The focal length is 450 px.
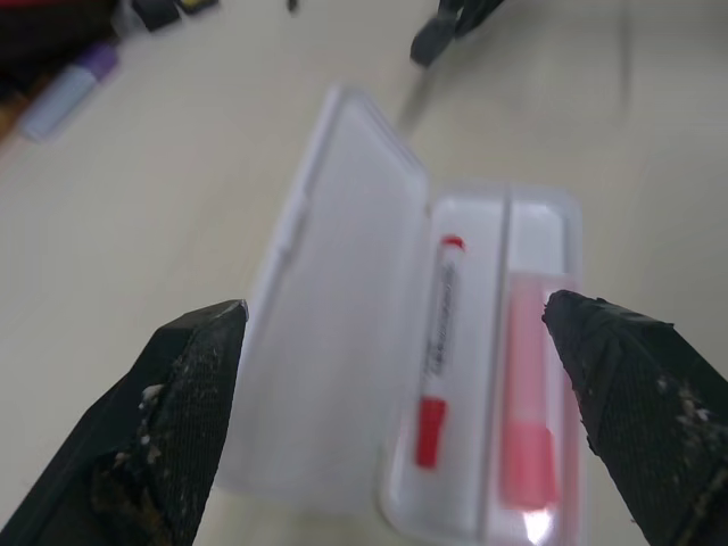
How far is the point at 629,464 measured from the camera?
2.86 inches

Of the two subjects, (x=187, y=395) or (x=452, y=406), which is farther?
(x=452, y=406)

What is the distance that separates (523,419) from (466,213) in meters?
0.124

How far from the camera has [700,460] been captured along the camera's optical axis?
5.9 centimetres

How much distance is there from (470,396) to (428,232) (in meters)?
0.099

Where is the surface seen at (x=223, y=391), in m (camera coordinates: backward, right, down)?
(-0.085, -0.027, 0.022)

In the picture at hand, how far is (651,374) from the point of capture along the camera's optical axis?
0.221 ft

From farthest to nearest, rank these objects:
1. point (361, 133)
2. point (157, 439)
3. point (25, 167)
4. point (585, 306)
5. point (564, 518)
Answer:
point (25, 167) → point (361, 133) → point (564, 518) → point (585, 306) → point (157, 439)

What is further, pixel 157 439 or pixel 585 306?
pixel 585 306

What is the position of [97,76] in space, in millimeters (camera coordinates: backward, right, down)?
(-406, -244, -182)

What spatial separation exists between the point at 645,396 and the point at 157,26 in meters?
0.517

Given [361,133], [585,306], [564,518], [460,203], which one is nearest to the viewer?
[585,306]

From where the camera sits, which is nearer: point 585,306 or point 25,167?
point 585,306

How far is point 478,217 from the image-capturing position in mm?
271

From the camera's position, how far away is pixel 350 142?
22.0 cm

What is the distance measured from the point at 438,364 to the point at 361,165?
0.106 metres

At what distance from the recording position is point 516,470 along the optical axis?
193mm

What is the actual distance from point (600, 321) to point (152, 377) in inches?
3.01

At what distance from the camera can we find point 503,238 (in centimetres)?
26.1

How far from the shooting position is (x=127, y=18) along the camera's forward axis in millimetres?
439

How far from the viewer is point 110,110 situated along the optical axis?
0.388 m

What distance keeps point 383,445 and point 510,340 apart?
83 millimetres

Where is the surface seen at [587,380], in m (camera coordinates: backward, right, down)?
(-0.085, 0.043, 0.020)
